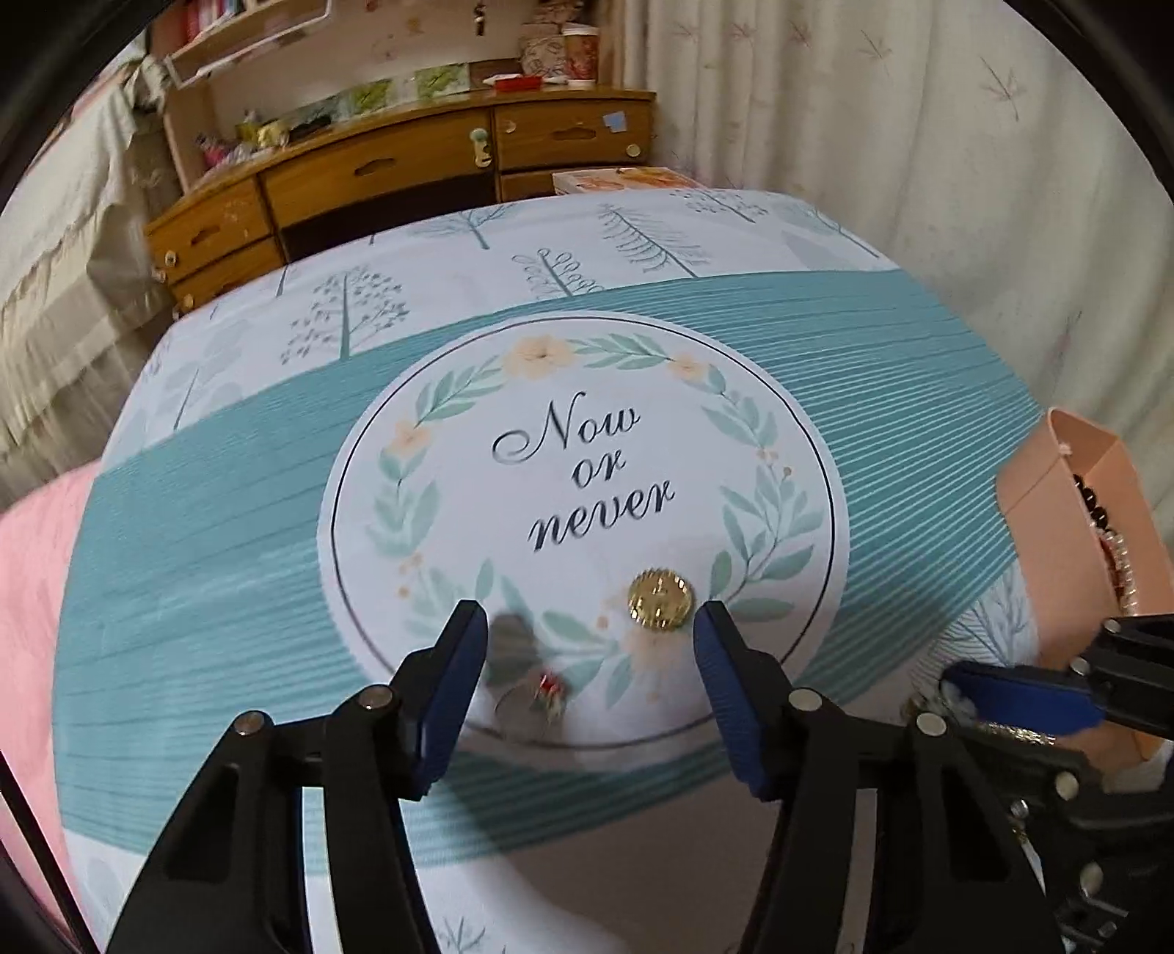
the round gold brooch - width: 2.1 cm
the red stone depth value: 12.2 cm
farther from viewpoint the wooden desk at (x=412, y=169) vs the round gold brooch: the wooden desk
